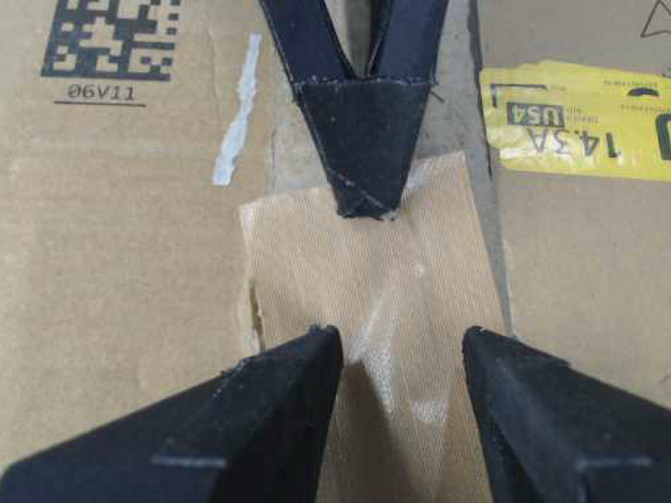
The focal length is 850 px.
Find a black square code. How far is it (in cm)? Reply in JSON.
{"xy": [107, 33], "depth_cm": 20.5}
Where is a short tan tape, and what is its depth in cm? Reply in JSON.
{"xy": [373, 353], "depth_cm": 17.2}
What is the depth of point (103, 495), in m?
0.091
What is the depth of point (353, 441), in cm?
16.5
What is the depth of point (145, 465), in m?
0.099
